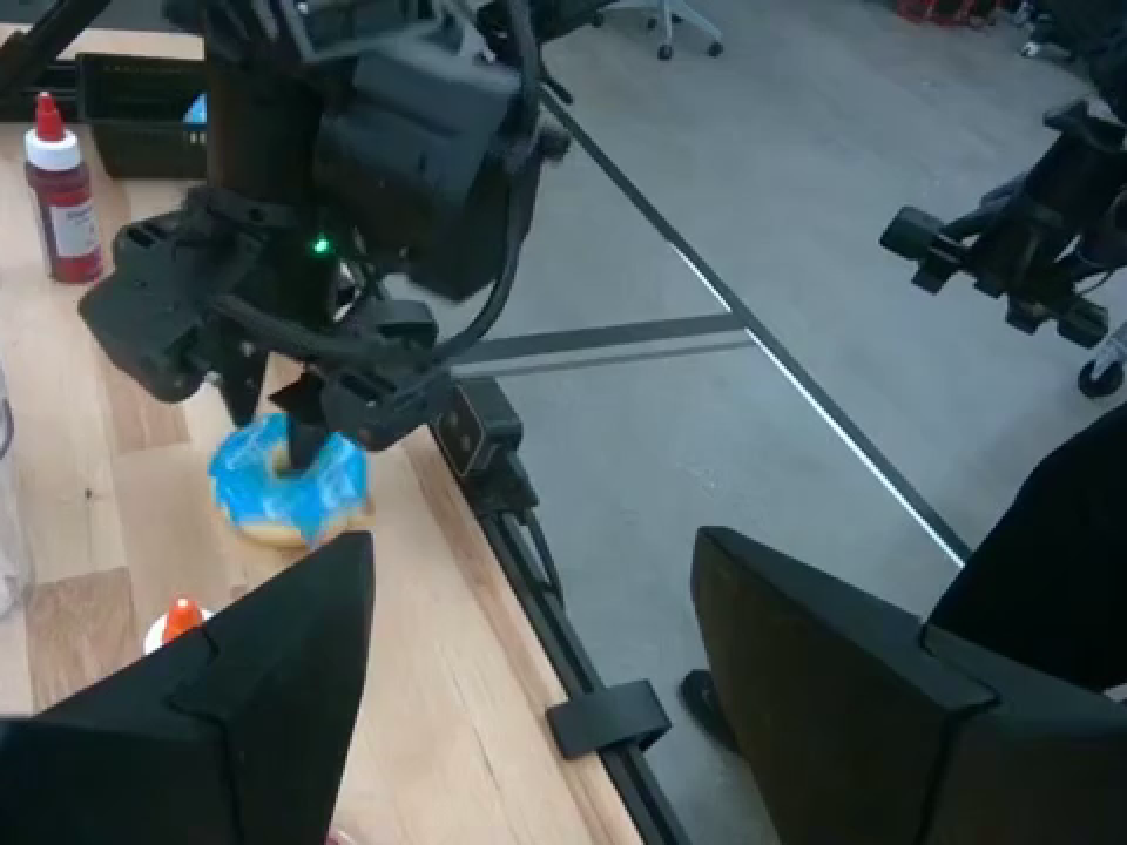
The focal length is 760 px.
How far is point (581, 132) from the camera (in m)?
2.864
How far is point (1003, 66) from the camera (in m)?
4.929
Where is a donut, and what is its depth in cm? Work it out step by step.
Location: (289, 512)
Edges: (212, 480), (365, 480)
Span in the image = 365 − 212 = 153 px
Physical span ≈ 7.9 cm
Depth = focal length × physical span / span in the image = 760 × 7.9 / 153 = 39.2 cm
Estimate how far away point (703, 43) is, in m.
3.887
